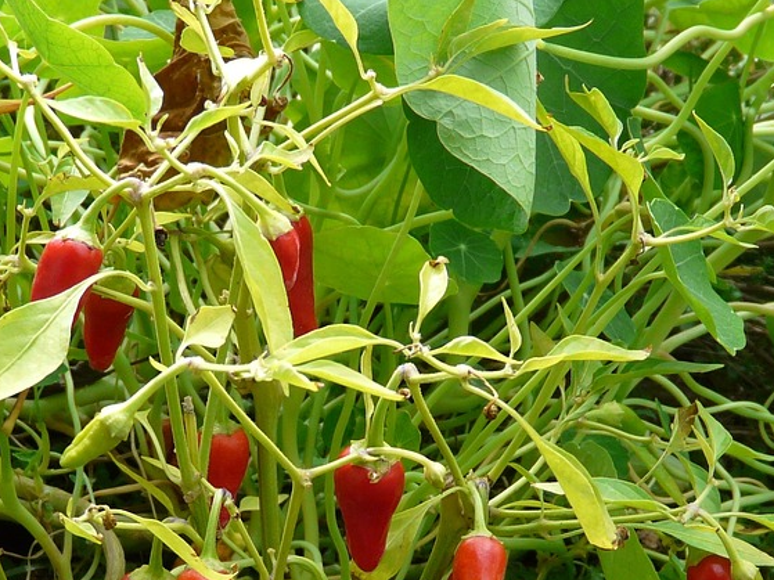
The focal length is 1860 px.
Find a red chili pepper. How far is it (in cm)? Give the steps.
Position in the image: (301, 278)
Edge pixels: (299, 215), (303, 334)
Span in the image = sqrt((303 - 299)^2 + (334 - 215)^2) = 119 px
True span: about 2.9 cm
Depth = focal length * true span / span in the image = 1860 * 2.9 / 119 = 45.3 cm
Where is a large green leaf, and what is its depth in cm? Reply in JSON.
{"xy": [591, 24], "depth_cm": 55.8}
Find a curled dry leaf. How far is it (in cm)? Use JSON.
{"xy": [187, 96], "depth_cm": 45.7}
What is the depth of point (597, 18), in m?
0.555
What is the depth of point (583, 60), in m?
0.546
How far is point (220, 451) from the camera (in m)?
0.465
